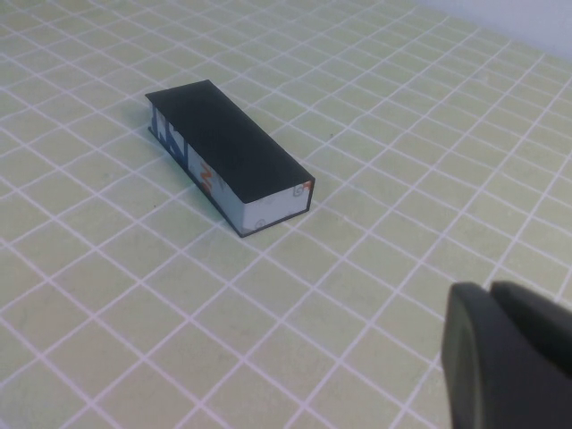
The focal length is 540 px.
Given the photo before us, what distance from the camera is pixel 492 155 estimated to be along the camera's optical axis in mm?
556

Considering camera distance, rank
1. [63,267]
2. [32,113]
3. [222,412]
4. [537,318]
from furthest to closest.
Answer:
[32,113]
[63,267]
[222,412]
[537,318]

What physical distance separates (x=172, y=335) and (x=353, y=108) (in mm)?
336

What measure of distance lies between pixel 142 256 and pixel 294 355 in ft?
0.469

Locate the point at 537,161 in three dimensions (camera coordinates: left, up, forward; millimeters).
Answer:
(-258, 66, 556)

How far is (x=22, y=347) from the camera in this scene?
13.55 inches

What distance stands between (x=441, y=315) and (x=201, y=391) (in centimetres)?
18.0

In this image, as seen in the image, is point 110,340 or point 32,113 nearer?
point 110,340

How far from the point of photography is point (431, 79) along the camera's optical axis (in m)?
0.654

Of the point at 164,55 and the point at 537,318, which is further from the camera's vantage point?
the point at 164,55

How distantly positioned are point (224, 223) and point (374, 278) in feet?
0.414

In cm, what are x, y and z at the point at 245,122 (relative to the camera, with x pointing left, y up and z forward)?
(3.4, 9.0, 47.2)

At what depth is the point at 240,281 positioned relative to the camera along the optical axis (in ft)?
1.345

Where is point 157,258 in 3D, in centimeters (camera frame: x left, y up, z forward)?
(9.7, -2.5, 41.5)

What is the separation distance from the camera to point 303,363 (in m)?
0.356

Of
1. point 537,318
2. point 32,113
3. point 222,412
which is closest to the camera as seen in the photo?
point 537,318

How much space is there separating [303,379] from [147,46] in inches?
17.94

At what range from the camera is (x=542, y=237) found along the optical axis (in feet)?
1.543

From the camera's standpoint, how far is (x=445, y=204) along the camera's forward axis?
49.7cm

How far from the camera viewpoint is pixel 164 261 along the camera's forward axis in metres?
0.415

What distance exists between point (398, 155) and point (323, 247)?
16.0 cm

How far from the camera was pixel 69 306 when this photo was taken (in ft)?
1.231

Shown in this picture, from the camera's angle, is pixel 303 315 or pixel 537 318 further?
pixel 303 315
